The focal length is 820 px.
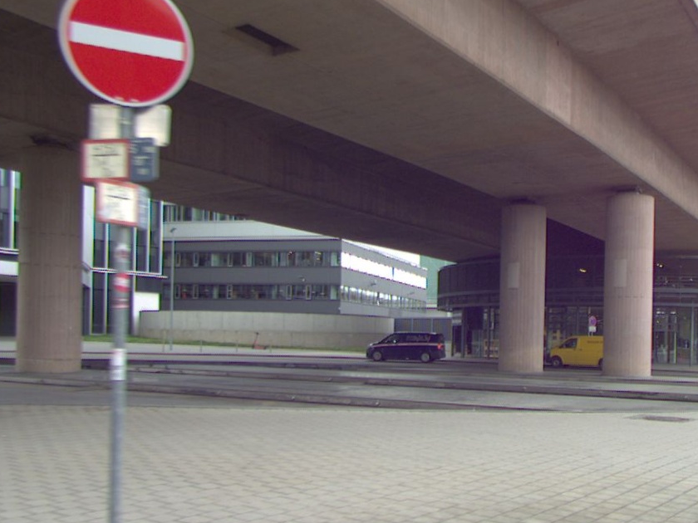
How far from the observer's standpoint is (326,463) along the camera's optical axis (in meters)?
7.47

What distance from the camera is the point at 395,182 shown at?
45509 mm

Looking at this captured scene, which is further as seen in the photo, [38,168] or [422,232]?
[422,232]

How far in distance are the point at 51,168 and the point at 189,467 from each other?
23.2 meters

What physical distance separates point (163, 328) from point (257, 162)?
36913mm

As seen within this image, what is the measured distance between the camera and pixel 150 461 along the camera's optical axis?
293 inches

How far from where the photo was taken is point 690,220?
43.3 meters

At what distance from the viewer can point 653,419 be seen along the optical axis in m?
12.1

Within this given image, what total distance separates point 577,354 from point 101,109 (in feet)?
151

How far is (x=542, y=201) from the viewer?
38.1 meters

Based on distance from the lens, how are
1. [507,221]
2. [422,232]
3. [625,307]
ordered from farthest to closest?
[422,232] → [507,221] → [625,307]

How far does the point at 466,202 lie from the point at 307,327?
67.5 ft

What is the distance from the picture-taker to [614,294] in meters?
33.1

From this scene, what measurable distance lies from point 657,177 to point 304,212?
60.7ft

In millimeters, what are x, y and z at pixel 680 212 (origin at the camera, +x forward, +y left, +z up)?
(40849, -16886, 2443)

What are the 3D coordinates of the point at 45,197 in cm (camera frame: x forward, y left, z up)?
(2828, 980, 195)

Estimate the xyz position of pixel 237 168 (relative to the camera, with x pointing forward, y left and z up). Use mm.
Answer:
(35247, 4519, 3648)

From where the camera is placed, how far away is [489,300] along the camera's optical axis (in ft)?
197

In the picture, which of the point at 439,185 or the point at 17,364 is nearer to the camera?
the point at 17,364

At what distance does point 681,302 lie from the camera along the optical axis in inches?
2086

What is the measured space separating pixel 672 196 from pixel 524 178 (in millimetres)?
8030

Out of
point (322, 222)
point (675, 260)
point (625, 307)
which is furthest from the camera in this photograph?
point (675, 260)

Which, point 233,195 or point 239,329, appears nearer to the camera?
point 233,195
